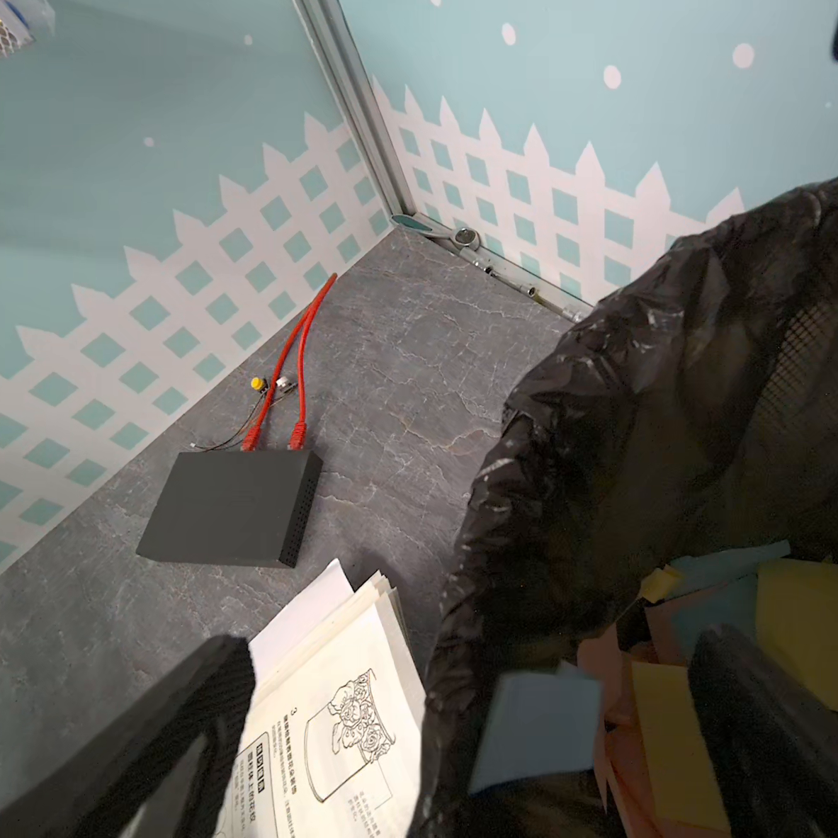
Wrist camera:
Q: For alignment with the bin at (596, 429), what lateral step should the arm take?
A: 32 millimetres to the right.
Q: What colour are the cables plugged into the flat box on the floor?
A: Red-orange
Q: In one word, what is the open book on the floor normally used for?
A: Reading
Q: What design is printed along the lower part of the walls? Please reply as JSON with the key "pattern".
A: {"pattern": "white picket fence"}
